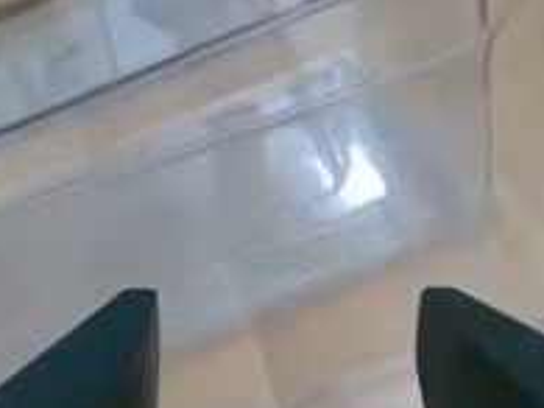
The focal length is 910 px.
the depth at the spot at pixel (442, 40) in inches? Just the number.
9.6
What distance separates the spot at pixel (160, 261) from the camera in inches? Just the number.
10.4
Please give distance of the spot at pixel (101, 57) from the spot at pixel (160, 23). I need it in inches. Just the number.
1.3
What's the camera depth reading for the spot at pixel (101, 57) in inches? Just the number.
16.5
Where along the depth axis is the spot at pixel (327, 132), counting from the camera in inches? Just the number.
9.9
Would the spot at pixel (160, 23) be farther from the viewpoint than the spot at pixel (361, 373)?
Yes.
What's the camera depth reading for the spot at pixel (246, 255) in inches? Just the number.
10.8
